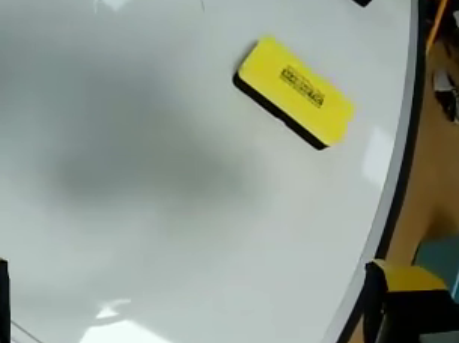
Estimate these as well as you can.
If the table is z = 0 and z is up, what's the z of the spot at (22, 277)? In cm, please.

0

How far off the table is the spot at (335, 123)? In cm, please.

3

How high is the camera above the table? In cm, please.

24

